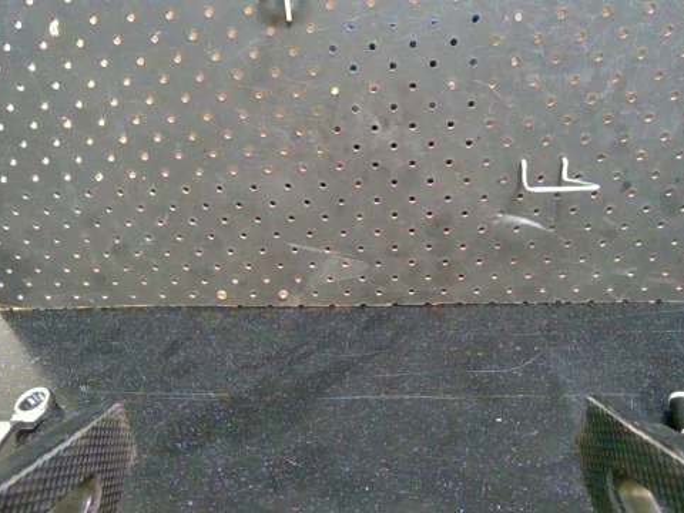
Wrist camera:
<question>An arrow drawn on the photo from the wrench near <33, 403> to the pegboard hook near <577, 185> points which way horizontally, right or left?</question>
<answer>right</answer>
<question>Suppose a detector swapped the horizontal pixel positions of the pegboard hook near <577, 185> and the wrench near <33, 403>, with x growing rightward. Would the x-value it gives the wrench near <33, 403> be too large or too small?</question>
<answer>too large</answer>
